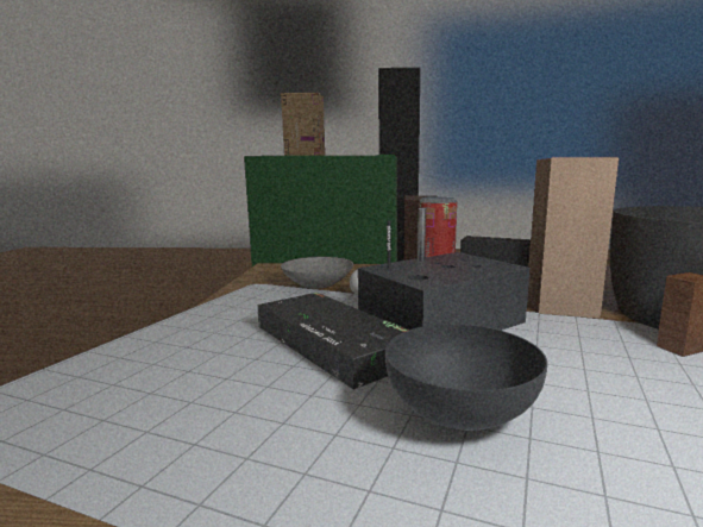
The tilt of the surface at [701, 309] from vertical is 0°.
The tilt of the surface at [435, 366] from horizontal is 46°.
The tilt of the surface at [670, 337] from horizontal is 90°.
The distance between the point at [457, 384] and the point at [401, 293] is 11.6 cm.
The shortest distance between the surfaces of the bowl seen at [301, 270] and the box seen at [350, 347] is 8.2 cm.
